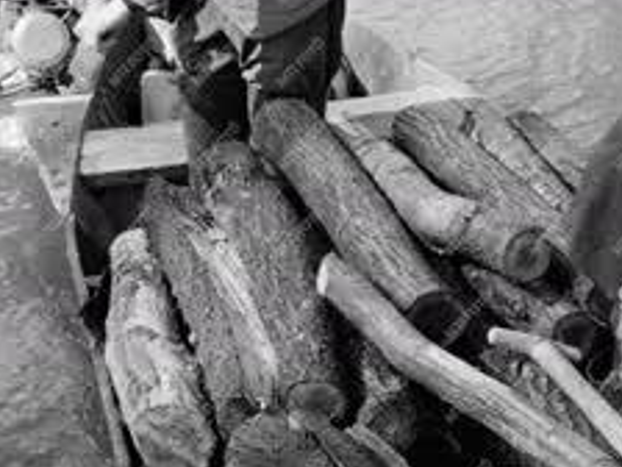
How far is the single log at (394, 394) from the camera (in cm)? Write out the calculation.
Edge pixels: (349, 355), (430, 434)
Real size: about 36.3 cm
Size in pixels = sqrt((430 - 349)^2 + (434 - 355)^2) = 113 px
Focal length: about 1700 px
Depth = focal length * real size / size in pixels = 1700 * 36.3 / 113 = 546.1 cm
